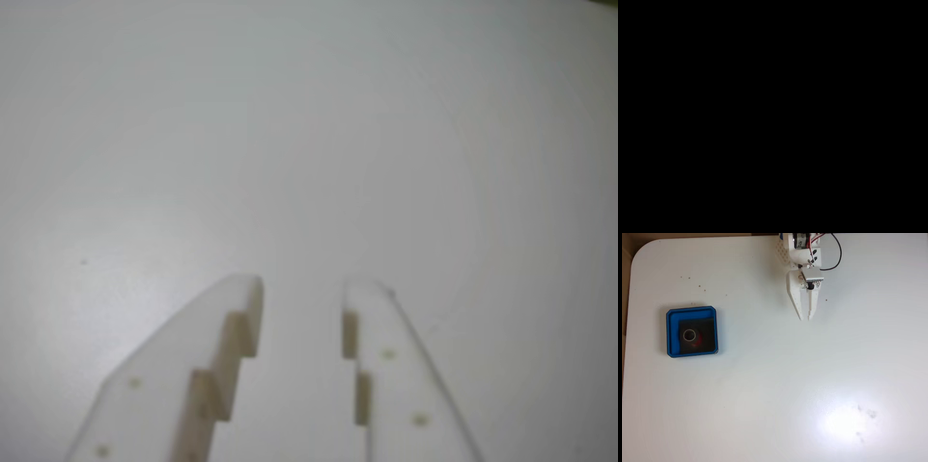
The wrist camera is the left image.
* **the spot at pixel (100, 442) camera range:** 2.2 in
